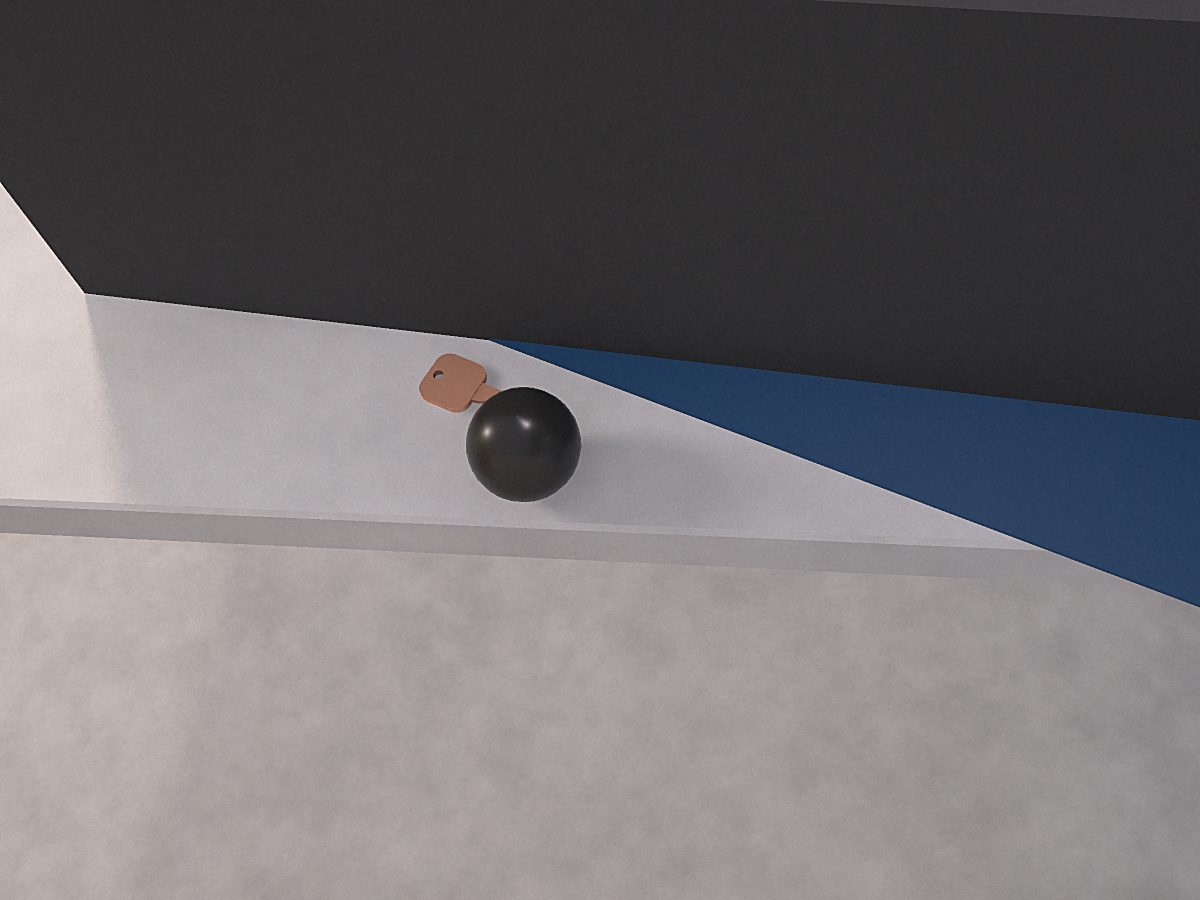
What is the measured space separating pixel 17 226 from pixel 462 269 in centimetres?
22.6

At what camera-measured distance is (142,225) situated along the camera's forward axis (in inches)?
18.34

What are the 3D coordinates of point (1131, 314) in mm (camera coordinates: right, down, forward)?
(165, -42, 391)

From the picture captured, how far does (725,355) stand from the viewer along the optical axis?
0.46 m

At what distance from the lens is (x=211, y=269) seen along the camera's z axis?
1.581ft

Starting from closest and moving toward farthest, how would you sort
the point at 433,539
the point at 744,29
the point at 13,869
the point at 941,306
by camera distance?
the point at 744,29
the point at 941,306
the point at 433,539
the point at 13,869

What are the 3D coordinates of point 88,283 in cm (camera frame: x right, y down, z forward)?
(-20.8, -6.8, 51.1)

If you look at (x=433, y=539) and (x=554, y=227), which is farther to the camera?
(x=433, y=539)

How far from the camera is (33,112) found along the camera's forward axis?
1.381 ft

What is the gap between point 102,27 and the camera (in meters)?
0.38

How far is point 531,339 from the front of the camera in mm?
477

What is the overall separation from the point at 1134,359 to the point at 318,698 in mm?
874

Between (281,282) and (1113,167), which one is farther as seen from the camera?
(281,282)

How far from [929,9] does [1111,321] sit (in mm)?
136

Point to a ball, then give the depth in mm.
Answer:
(523, 444), 415 mm

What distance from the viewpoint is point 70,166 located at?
443 mm

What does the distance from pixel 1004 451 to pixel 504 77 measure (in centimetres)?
21.1

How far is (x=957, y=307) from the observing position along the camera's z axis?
1.332ft
